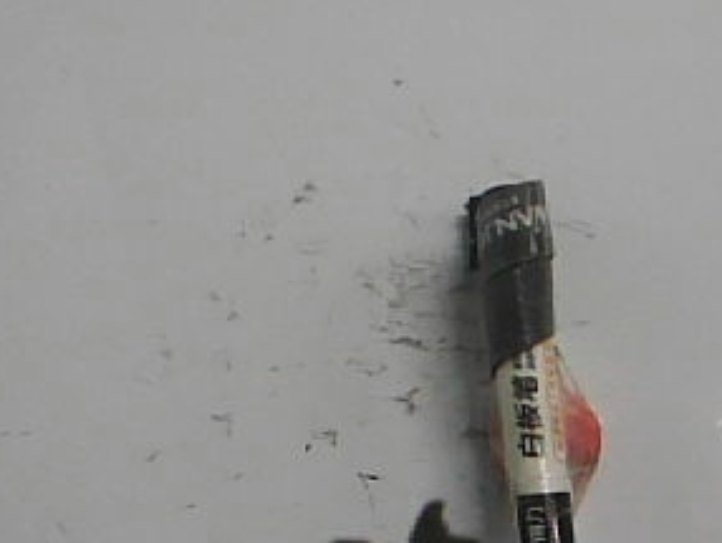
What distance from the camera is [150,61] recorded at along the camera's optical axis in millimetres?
360

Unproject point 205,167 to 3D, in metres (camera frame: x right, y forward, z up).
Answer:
(-0.044, 0.352, 0.029)

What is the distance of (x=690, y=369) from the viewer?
332 mm

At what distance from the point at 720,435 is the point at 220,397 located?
0.14 meters

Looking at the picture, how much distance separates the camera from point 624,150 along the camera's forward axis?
34.5cm

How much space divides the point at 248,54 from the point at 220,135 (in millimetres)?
25

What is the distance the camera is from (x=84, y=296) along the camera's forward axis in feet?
1.14

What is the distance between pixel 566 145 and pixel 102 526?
0.541 feet

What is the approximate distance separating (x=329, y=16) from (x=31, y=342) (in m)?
0.12

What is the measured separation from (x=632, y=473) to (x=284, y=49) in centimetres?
15.4

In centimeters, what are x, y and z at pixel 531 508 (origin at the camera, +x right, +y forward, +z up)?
(4.2, 30.4, -5.9)

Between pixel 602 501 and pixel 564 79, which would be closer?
pixel 602 501

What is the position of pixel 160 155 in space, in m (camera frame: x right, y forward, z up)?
(-0.056, 0.354, 0.032)

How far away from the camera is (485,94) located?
1.152 ft

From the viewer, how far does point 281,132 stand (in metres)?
0.35

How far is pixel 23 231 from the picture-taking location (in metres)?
0.35

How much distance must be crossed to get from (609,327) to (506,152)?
57mm

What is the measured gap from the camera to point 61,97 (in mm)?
360

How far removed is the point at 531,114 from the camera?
0.35 metres
